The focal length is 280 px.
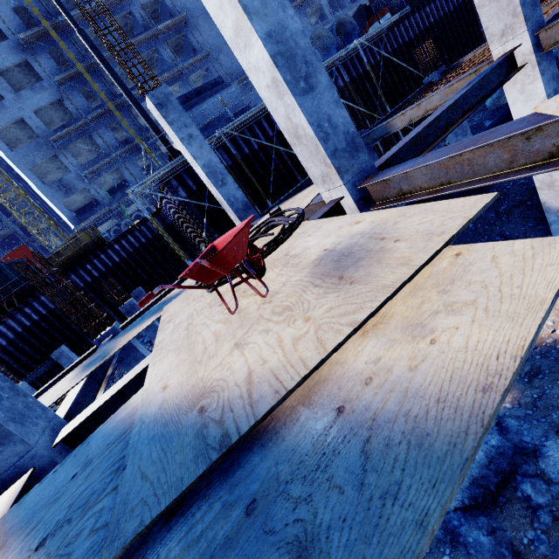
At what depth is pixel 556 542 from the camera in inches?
117

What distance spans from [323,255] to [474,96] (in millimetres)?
5217

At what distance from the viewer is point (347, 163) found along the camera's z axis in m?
3.74

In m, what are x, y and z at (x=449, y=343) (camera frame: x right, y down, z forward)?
(0.59, 0.22, 0.97)

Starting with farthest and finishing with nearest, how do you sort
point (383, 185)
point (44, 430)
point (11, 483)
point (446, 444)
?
point (383, 185), point (44, 430), point (11, 483), point (446, 444)

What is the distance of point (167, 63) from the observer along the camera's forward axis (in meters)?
32.5

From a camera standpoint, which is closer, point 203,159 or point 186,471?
point 186,471

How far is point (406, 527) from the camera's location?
65 centimetres

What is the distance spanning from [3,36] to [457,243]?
153ft

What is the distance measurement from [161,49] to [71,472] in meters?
42.4

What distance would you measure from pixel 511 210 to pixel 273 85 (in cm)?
878

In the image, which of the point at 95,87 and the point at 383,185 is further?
the point at 95,87

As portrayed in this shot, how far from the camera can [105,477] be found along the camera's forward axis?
1646 millimetres

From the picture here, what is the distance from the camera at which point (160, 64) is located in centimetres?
3481

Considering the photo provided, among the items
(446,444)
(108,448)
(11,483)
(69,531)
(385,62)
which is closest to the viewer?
(446,444)

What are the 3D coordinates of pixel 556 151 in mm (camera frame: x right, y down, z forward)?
(2122, -979, 2139)

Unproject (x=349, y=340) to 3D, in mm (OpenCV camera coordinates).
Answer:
(329, 284, 1309)

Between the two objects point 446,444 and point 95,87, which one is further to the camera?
point 95,87

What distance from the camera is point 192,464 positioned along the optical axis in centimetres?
118

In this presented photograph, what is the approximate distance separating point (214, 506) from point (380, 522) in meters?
0.63

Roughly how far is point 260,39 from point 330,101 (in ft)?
3.46

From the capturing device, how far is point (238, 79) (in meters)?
34.2

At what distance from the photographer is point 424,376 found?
0.93 metres
